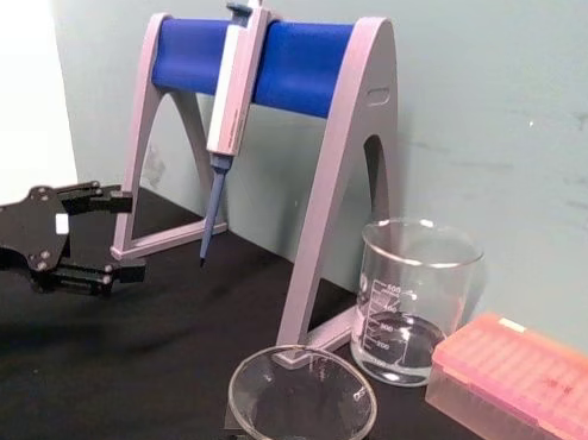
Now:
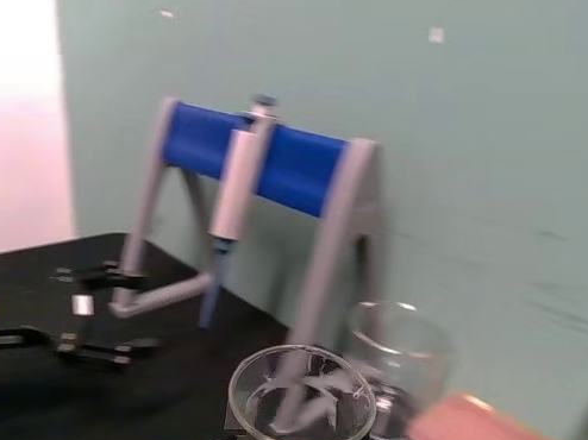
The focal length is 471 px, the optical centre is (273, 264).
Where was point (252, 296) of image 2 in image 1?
[260, 238]
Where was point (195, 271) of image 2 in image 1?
[199, 216]
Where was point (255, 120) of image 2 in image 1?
[249, 13]
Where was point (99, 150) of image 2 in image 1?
[96, 99]
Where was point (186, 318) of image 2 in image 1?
[189, 258]
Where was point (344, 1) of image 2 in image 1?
out of view
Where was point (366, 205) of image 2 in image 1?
[377, 98]
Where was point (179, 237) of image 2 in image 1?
[181, 183]
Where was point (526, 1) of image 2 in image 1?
out of view
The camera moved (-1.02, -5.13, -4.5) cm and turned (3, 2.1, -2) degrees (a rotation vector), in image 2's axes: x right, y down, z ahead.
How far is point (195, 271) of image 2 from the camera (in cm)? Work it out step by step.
Match in image 1: (199, 216)
Lens distortion: small
Corrected for the turn = (199, 216) rotated by (-3, -2.1, 2) degrees = (183, 238)
Disparity in y = 238 − 271 = -33 px
Pixels from centre = 238 − 264 = -26 px
Depth = (focal length × move down − pixels from centre × move ahead) ÷ disparity = (471 × (-5.13) − (-26) × (-4.5)) ÷ (-33) = (-2416.23 − 117) ÷ (-33) = -2533.23 ÷ (-33) = 76.8 cm
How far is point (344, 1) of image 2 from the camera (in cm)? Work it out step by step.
Match in image 1: out of view, so can't triangulate
Estimated depth ≈ 45.9 cm
